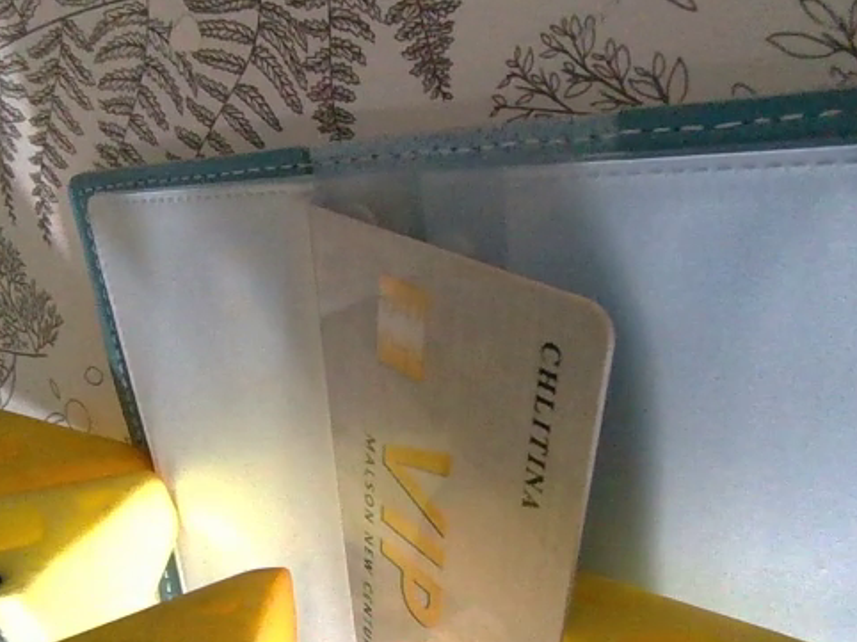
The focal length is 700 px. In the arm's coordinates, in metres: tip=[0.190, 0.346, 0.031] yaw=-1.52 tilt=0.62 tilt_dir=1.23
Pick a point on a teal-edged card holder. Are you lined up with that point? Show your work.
Teal-edged card holder: pixel (749, 356)
Where the gripper would land if lowered straight down: (414, 595)
Gap right in the picture ≈ 0.037 m
Gap up in the picture ≈ 0.036 m
Picture right, in the arm's axes = (cos(yaw), sin(yaw)) = (cos(-1.52), sin(-1.52)) = (0.051, -0.999)
Picture up, in the arm's axes = (-sin(yaw), cos(yaw)) = (0.999, 0.051)
Move = gap right · picture right + gap up · picture up = 0.037 · (0.051, -0.999) + 0.036 · (0.999, 0.051) = (0.038, -0.035) m
Goal = tip + move = (0.190, 0.346) + (0.038, -0.035) = (0.228, 0.311) m
Length of the move = √(0.038² + (-0.035)²) = 0.052 m
Lined up (within 0.02 m)? 0.052 ≥ 0.02, so no
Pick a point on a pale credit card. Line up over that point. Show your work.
Pale credit card: pixel (482, 445)
Where the gripper would land if lowered straight down: (414, 595)
Gap right in the picture ≈ 0.011 m
Gap up in the picture ≈ 0.025 m
Picture right, in the arm's axes = (cos(yaw), sin(yaw)) = (cos(-1.52), sin(-1.52)) = (0.051, -0.999)
Picture up, in the arm's axes = (-sin(yaw), cos(yaw)) = (0.999, 0.051)
Move = gap right · picture right + gap up · picture up = 0.011 · (0.051, -0.999) + 0.025 · (0.999, 0.051) = (0.026, -0.010) m
Goal = tip + move = (0.190, 0.346) + (0.026, -0.010) = (0.216, 0.336) m
Length of the move = √(0.026² + (-0.010)²) = 0.028 m
Lined up before moving (within 0.02 m)? 0.028 ≥ 0.02, so no
